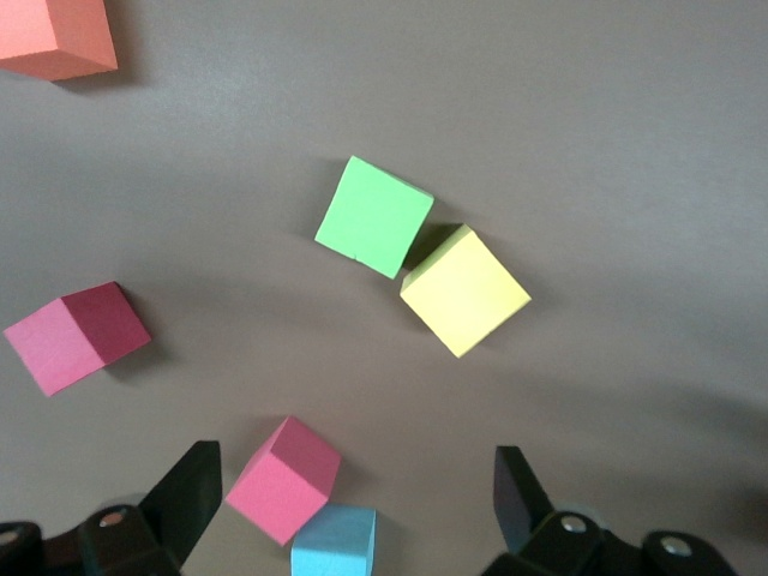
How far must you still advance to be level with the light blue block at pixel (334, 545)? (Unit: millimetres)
197 millimeters.
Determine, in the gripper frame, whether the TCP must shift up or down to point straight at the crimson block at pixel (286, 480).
Down.
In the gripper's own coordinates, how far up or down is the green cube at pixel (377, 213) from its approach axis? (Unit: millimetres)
Up by 101 millimeters.
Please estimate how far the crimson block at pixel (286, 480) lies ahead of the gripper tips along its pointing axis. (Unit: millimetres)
181 millimeters.
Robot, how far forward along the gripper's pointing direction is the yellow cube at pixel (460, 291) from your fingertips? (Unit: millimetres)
145 millimeters.
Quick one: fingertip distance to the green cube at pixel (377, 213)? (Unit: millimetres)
176 millimeters.
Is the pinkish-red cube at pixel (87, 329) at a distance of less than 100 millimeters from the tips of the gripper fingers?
Nope.
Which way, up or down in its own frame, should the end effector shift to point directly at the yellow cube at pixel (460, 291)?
Up.
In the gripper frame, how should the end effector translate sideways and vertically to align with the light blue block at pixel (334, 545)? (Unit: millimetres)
Left by 33 millimeters, down by 160 millimeters.
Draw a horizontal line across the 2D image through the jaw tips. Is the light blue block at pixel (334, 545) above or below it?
Below.
